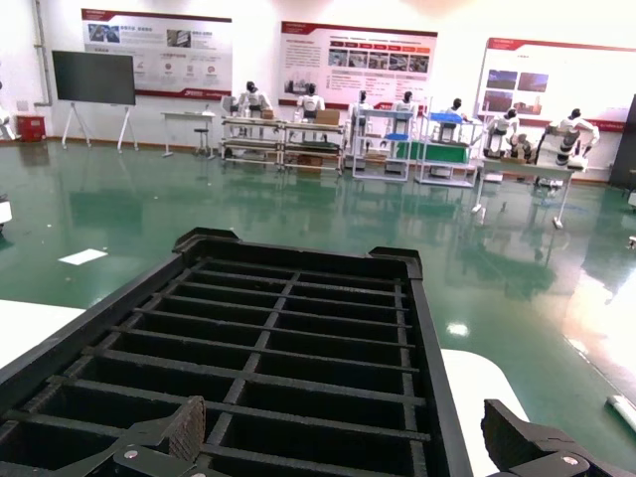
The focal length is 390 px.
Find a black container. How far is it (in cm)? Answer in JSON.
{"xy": [297, 347], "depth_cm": 39.5}
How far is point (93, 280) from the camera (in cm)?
229.9
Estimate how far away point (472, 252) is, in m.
3.416
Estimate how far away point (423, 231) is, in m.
3.843
